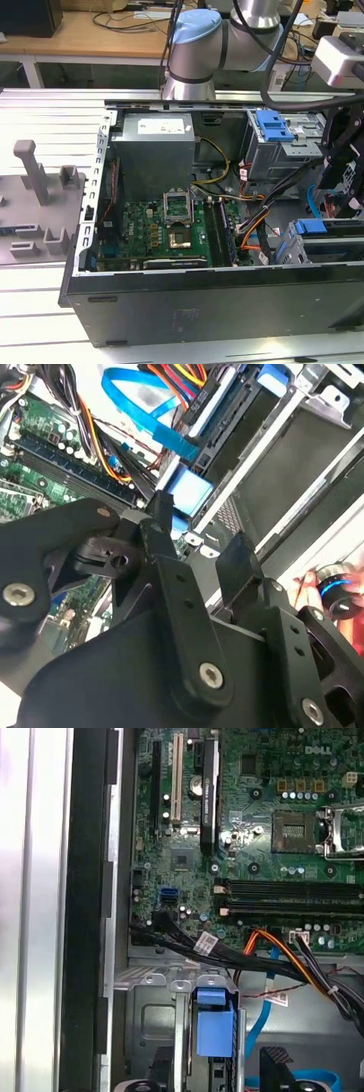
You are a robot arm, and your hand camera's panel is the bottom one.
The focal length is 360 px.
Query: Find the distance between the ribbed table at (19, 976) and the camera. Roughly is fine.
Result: 38 cm from the camera.
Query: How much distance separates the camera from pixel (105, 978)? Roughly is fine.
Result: 20 cm from the camera.
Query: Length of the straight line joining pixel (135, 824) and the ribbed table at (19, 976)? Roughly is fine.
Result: I'd say 20 cm.
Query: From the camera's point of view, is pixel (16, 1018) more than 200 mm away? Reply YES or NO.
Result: YES
